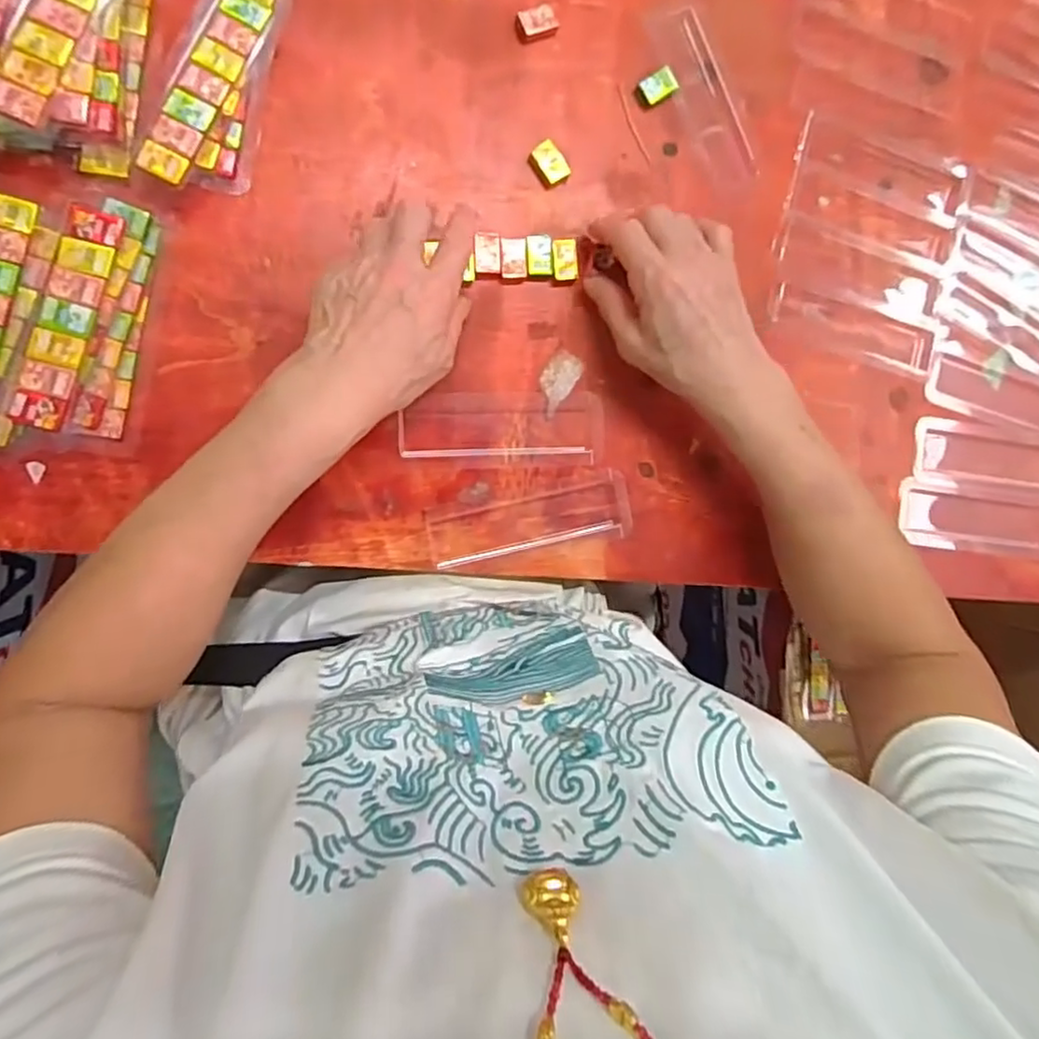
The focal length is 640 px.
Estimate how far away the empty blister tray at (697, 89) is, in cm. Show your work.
Edge pixels: (663, 12), (739, 189)
Physical size ≈ 13.2 cm
Size in pixels = √((739 - 663)² + (189 - 12)²) = 193 px
Depth = focal length · physical size / size in pixels = 640 · 13.2 / 193 = 43.8 cm
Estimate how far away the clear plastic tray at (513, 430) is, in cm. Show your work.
Edge pixels: (397, 427), (603, 423)
Physical size ≈ 13.2 cm
Size in pixels = √((603 - 397)² + (427 - 423)²) = 206 px
Depth = focal length · physical size / size in pixels = 640 · 13.2 / 206 = 41.0 cm
